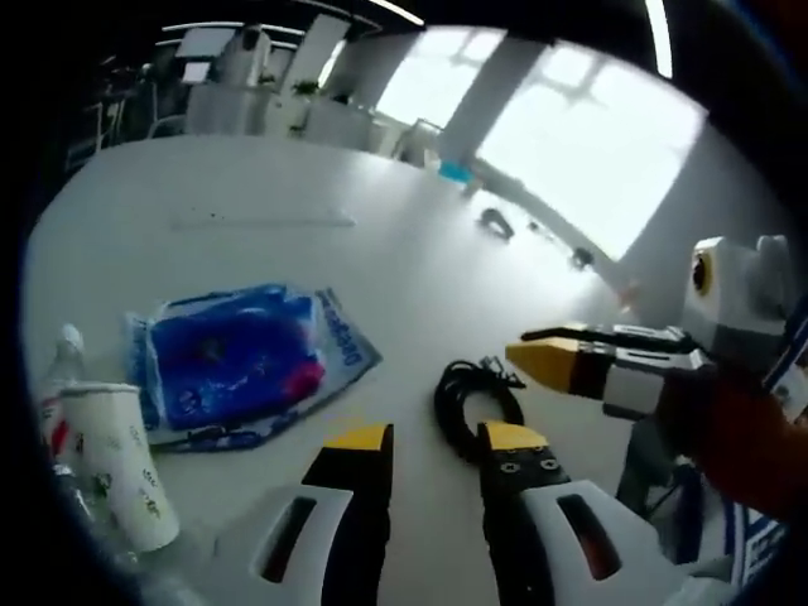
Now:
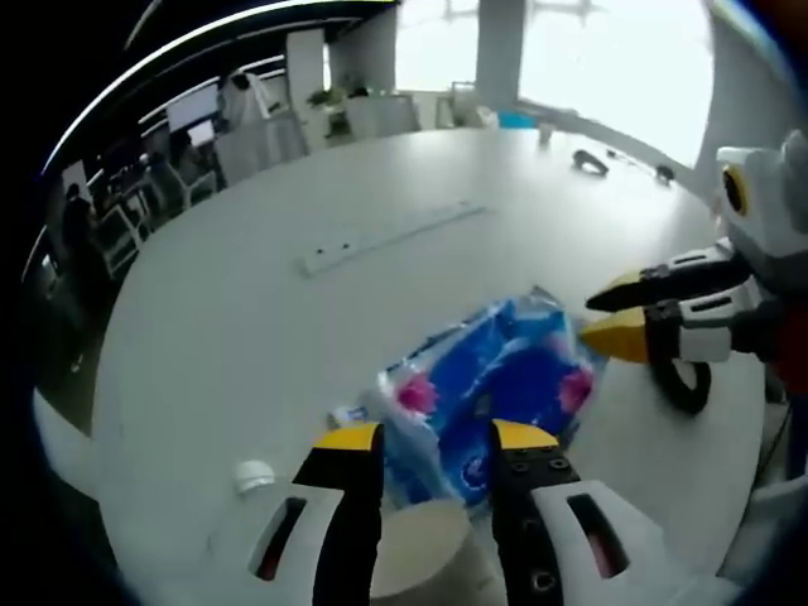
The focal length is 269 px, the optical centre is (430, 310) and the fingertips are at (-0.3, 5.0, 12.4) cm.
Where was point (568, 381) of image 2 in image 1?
[302, 369]
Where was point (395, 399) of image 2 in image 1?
[157, 325]
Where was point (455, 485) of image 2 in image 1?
[165, 404]
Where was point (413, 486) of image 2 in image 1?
[144, 393]
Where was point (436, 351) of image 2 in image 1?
[207, 301]
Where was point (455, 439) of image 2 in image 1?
[178, 369]
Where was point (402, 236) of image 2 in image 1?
[266, 221]
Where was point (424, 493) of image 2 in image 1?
[147, 399]
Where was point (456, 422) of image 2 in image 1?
[184, 351]
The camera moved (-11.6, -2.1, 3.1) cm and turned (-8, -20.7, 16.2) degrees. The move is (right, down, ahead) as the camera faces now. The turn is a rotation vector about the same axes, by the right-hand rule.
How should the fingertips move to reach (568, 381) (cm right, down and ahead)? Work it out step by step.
Same point in image 1: (302, 369)
Lens distortion: too large to triangulate
Depth ≈ 17.4 cm
Right of the camera ≈ 10.2 cm
Down from the camera ≈ 5.3 cm
From the fingertips = (right, down, depth) − fingertips = (10.2, 5.3, 17.4) − (-0.3, 5.0, 12.4) = (10.5, 0.3, 5.0) cm
Between the fingers? no
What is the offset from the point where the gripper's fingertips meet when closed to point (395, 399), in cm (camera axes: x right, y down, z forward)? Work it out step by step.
Same point in image 1: (157, 325)
Lens distortion: too large to triangulate
Depth ≈ 16.5 cm
Right of the camera ≈ -2.2 cm
Down from the camera ≈ 5.7 cm
From the fingertips = (right, down, depth) − fingertips = (-2.2, 5.7, 16.5) − (-0.3, 5.0, 12.4) = (-1.9, 0.7, 4.1) cm
Between the fingers? no
